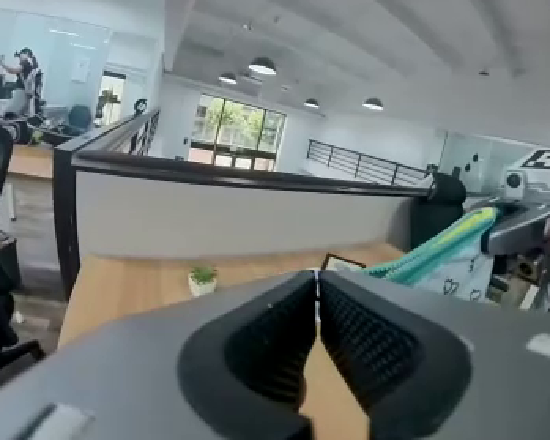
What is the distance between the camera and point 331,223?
3.284 feet

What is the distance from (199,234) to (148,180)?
22.3cm

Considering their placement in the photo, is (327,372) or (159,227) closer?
(327,372)

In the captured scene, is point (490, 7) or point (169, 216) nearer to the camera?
point (169, 216)

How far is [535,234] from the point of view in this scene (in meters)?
0.150

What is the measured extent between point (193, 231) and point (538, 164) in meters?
0.801

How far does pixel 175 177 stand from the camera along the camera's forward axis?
65.3cm

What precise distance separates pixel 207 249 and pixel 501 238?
2.491 ft

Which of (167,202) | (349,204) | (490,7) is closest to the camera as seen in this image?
(167,202)

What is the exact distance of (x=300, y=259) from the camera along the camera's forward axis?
94.5 cm

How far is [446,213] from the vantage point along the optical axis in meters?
1.192

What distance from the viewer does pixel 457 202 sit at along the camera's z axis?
46.90 inches

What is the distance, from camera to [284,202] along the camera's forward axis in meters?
0.848

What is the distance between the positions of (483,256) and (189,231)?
28.21 inches

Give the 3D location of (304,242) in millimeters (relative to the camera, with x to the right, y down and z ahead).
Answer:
(119, 92, 978)

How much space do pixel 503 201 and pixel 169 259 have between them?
2.621ft

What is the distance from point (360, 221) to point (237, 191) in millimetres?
625

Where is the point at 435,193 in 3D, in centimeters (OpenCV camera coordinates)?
(87.4, -11.0, 111.8)

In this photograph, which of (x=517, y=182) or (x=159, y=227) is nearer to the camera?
(x=517, y=182)

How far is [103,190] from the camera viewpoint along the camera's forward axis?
1.900ft

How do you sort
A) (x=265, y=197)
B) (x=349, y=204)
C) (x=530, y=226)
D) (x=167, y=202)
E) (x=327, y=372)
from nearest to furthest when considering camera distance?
(x=530, y=226)
(x=327, y=372)
(x=167, y=202)
(x=265, y=197)
(x=349, y=204)

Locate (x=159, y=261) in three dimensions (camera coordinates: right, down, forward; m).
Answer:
(-0.340, 0.130, 0.710)

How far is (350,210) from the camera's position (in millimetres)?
1021
